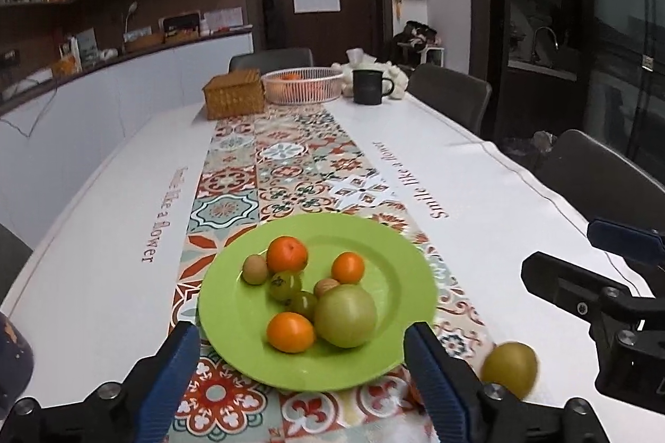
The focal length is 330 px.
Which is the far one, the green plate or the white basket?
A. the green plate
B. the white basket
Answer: B
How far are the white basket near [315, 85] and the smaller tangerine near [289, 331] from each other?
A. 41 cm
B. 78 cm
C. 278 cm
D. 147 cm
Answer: B
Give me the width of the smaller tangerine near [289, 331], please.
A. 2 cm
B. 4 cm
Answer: B
